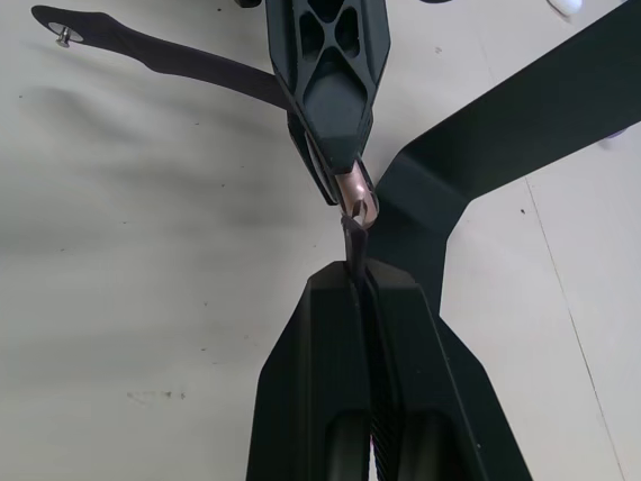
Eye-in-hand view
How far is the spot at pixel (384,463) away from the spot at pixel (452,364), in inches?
about 0.7 in
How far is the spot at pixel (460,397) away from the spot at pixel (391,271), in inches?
about 1.0 in
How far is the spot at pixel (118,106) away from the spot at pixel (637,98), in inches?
about 8.6 in
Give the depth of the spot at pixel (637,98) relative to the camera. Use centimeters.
about 18.0 cm
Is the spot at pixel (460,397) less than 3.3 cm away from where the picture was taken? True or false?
false
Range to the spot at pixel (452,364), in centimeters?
about 6.7 cm
